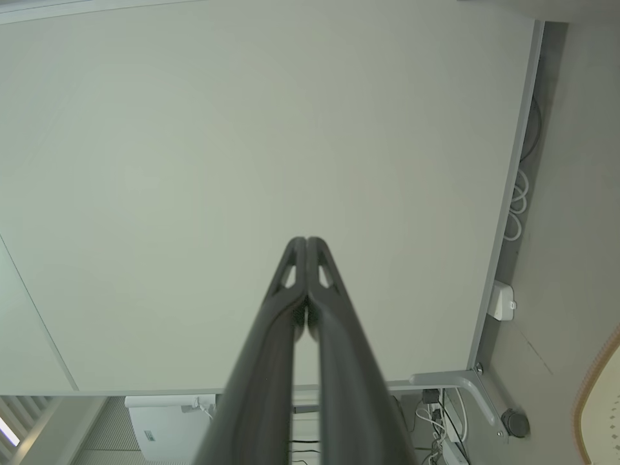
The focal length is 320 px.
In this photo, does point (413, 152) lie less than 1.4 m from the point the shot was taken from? Yes.
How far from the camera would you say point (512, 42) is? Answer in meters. 0.555 m.
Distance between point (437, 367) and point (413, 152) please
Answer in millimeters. 636 mm.
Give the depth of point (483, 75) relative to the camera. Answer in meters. 0.579 m.
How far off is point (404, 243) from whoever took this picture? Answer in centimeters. 72.8 cm.
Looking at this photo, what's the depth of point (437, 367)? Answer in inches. 35.8 in.
